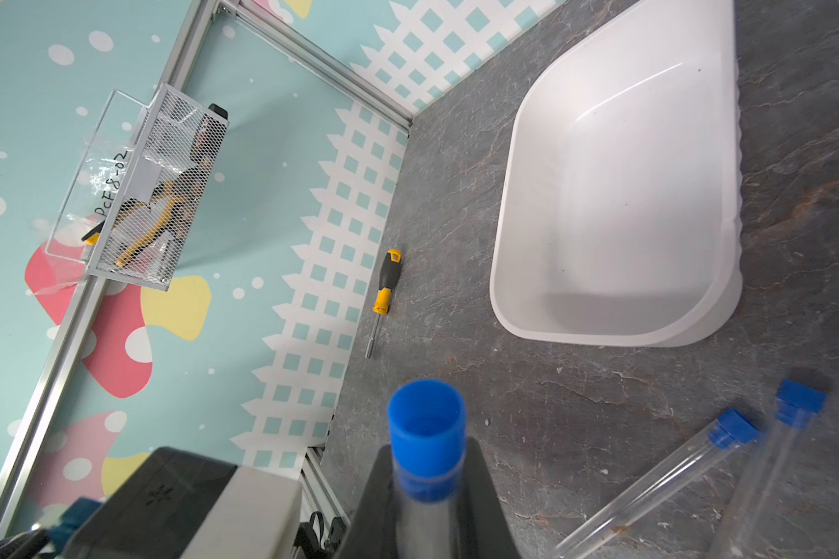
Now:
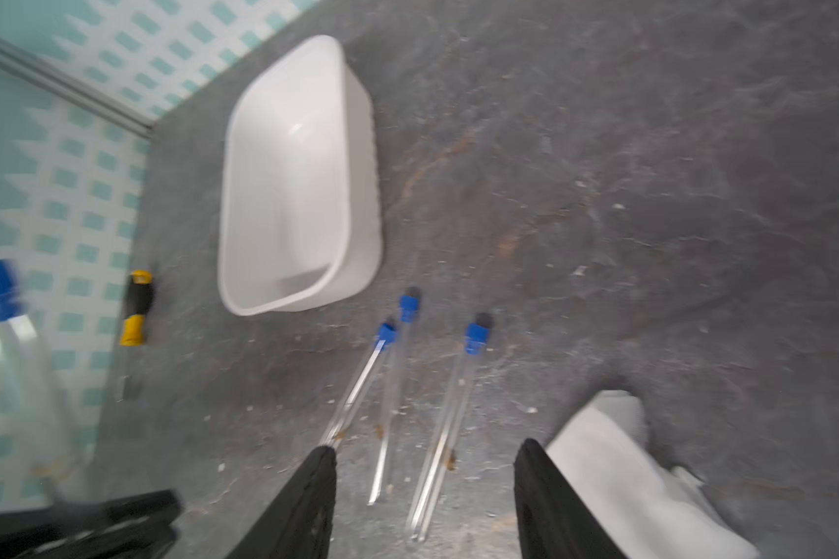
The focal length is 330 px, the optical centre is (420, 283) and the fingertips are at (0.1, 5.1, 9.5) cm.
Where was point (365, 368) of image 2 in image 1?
[684, 461]
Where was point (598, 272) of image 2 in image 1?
out of view
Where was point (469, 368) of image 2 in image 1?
out of view
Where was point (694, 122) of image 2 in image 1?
out of view
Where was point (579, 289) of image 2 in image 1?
out of view
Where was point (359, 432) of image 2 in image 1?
[652, 539]
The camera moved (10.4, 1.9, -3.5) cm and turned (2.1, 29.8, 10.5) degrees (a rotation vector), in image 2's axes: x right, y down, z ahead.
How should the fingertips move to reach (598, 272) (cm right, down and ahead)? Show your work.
Match in image 1: out of view, so can't triangulate
Depth ≈ 22.4 cm
Right of the camera = (x − centre x) × depth ÷ focal length = (598 − 420) × 22.4 ÷ 330 = 12.1 cm
Down from the camera = (y − centre y) × depth ÷ focal length = (272 − 283) × 22.4 ÷ 330 = -0.7 cm
From the fingertips = (right, down, depth) − fingertips = (12.1, -0.7, 22.4) − (0.1, 5.1, 9.5) = (12.0, -5.8, 12.9) cm
Between the fingers? no
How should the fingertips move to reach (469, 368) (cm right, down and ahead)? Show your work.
Match in image 1: out of view, so can't triangulate
Depth ≈ 25.3 cm
Right of the camera ≈ 3.7 cm
Down from the camera ≈ 6.1 cm
From the fingertips = (right, down, depth) − fingertips = (3.7, 6.1, 25.3) − (0.1, 5.1, 9.5) = (3.6, 1.0, 15.8) cm
Between the fingers? no
